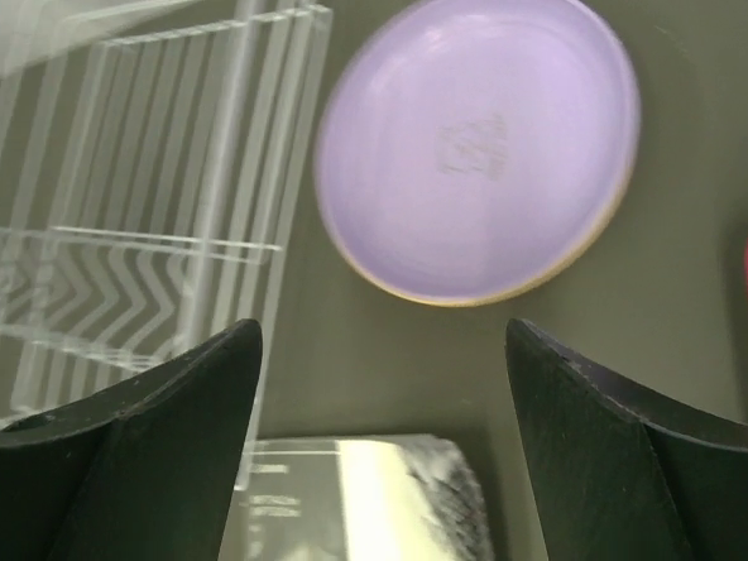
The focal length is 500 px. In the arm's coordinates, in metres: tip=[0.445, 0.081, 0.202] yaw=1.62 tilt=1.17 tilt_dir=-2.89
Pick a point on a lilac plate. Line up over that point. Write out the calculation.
Lilac plate: at (480, 128)
Going straight down, the gripper lands at: (504, 359)
Offset right in the image ≈ -0.005 m
Offset up in the image ≈ 0.148 m
Image right, in the arm's axes = (cos(yaw), sin(yaw)) = (cos(1.62), sin(1.62)) = (-0.049, 0.999)
Image up, in the arm's axes = (-sin(yaw), cos(yaw)) = (-0.999, -0.049)
Move = offset right × image right + offset up × image up = -0.005 × (-0.049, 0.999) + 0.148 × (-0.999, -0.049) = (-0.148, -0.012) m
New position = tip + move = (0.445, 0.081) + (-0.148, -0.012) = (0.297, 0.069) m
Distance to move = √((-0.148)² + (-0.012)²) = 0.148 m
Already lined up (within 0.02 m)? 0.148 ≥ 0.02, so no
